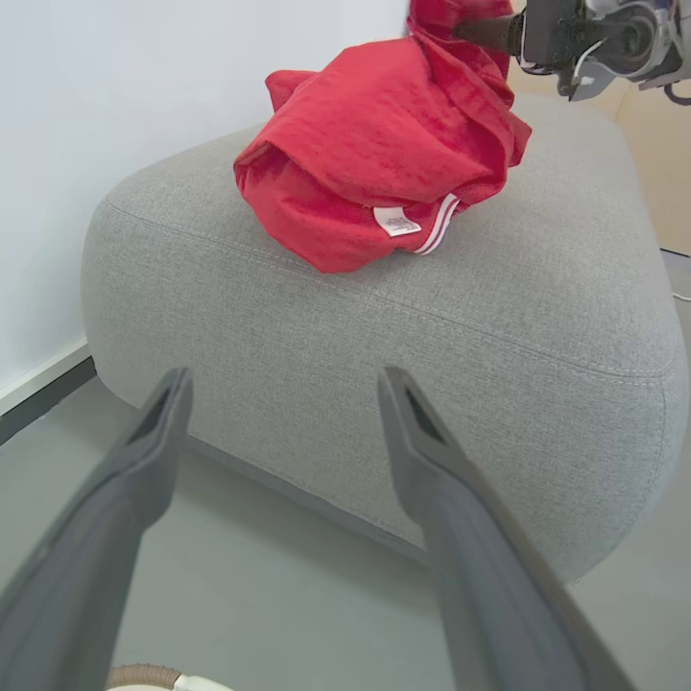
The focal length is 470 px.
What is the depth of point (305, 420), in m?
0.400
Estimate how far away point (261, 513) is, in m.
0.546
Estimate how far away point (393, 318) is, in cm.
34.5
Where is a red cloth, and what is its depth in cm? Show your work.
Location: (385, 147)
Edges: (256, 212), (505, 82)
Apparent size = √((505 - 256)² + (212 - 82)²) = 281 px
True size ≈ 20.0 cm
Depth = focal length · true size / apparent size = 470 · 20.0 / 281 = 33.5 cm
